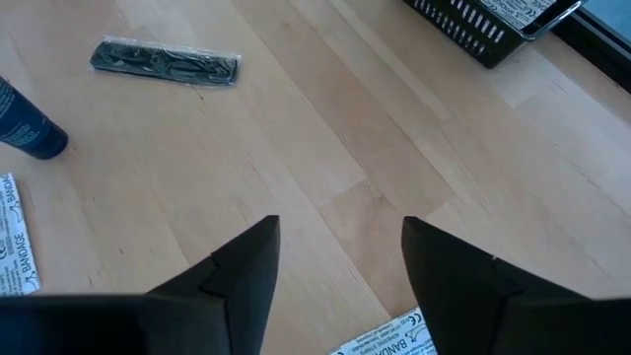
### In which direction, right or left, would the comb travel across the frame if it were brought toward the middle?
right

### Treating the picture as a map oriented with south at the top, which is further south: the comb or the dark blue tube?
the comb

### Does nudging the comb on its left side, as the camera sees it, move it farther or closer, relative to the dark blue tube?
farther

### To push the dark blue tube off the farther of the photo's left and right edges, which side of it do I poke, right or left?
left

